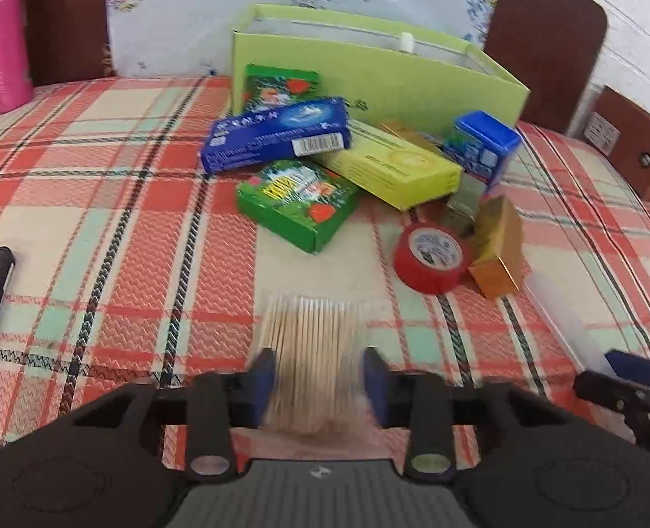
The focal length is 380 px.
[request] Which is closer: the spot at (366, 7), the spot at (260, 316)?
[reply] I'd say the spot at (260, 316).
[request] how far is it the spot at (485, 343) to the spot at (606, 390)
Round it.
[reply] About 8 centimetres.
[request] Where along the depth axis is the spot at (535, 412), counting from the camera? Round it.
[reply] Estimated at 7 centimetres.
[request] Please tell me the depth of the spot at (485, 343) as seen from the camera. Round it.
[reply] It's roughly 20 centimetres from the lens.
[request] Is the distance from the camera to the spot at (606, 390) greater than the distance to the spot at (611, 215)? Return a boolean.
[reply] False
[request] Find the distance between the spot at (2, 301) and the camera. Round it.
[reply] It's about 16 centimetres away.
